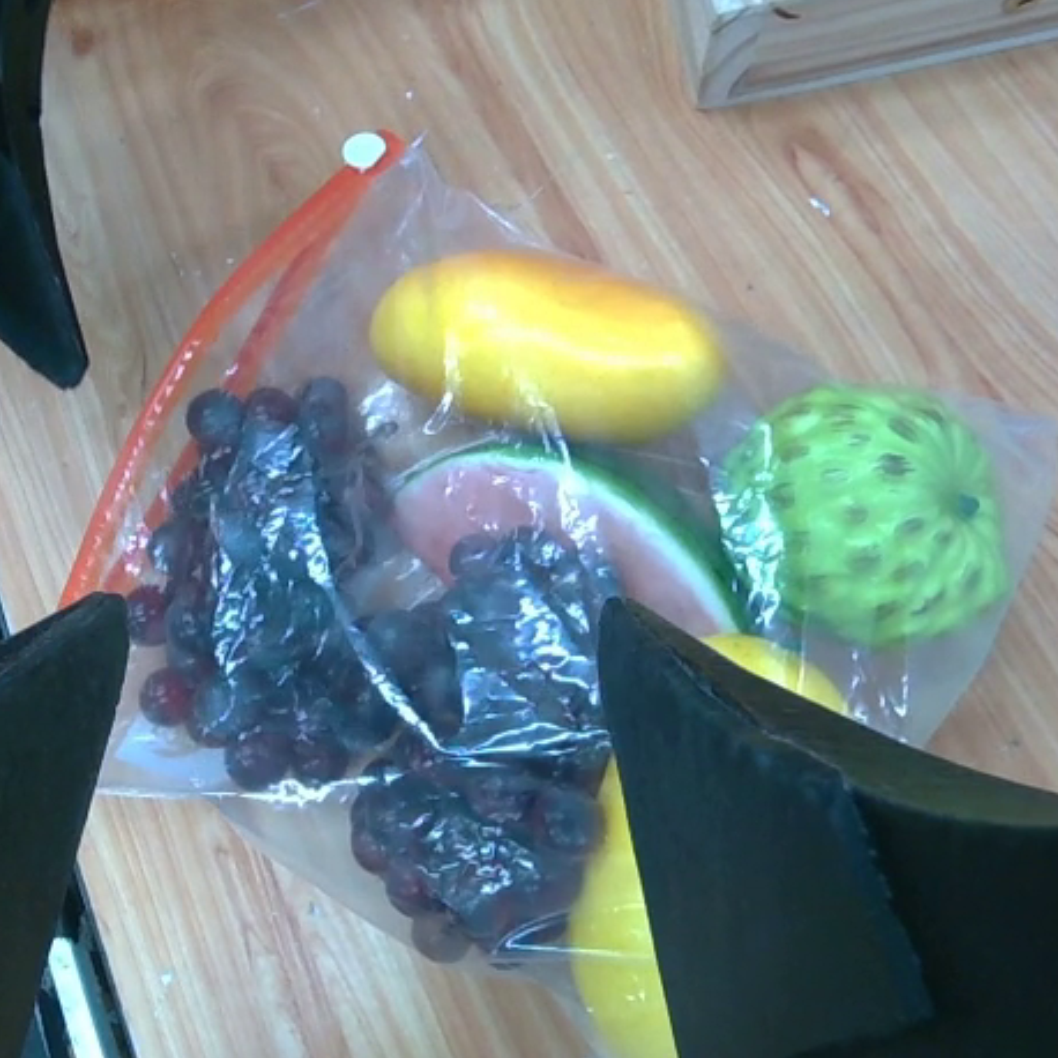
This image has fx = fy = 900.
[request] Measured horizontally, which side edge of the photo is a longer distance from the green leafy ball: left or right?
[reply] Left
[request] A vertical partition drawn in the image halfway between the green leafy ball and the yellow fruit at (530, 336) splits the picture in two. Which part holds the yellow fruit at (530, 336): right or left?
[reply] Left
